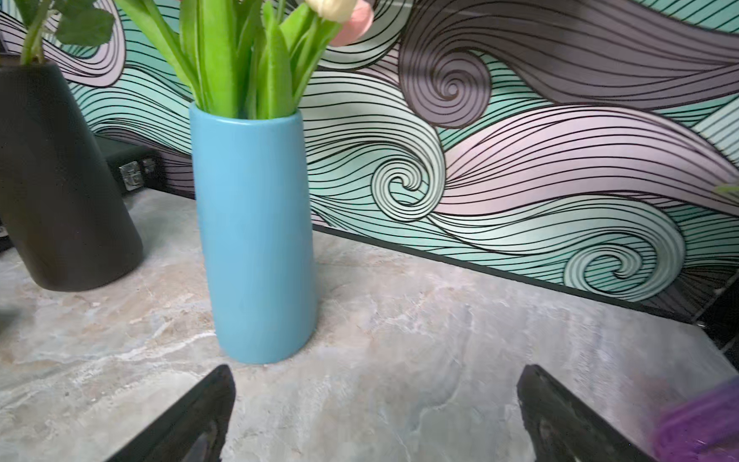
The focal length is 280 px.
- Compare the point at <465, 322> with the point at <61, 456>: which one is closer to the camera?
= point at <61, 456>
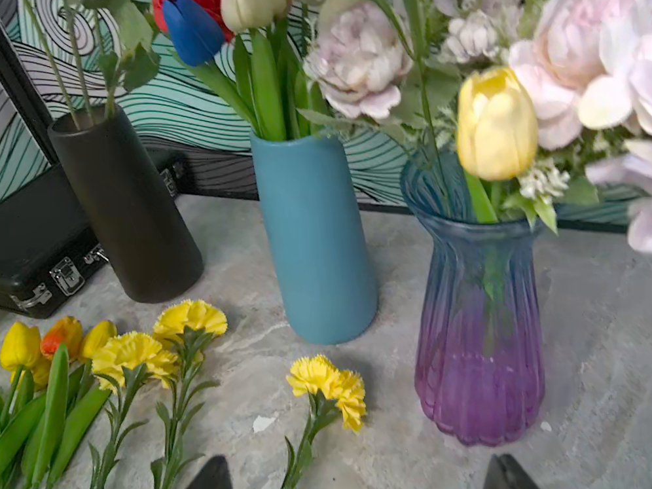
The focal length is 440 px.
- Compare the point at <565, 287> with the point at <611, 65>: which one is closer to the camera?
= point at <611, 65>
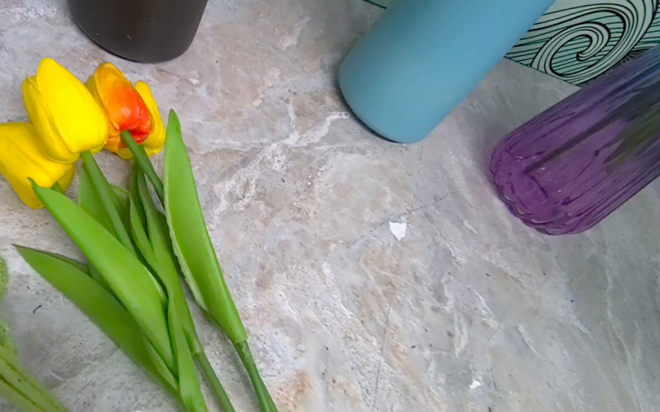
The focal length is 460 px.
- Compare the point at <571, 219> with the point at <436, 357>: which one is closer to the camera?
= point at <436, 357>
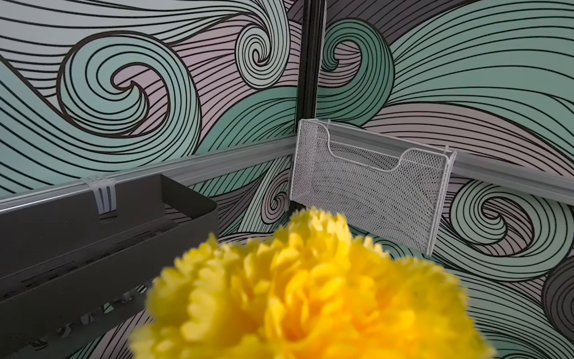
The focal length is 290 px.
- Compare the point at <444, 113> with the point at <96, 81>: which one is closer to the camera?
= point at <96, 81>
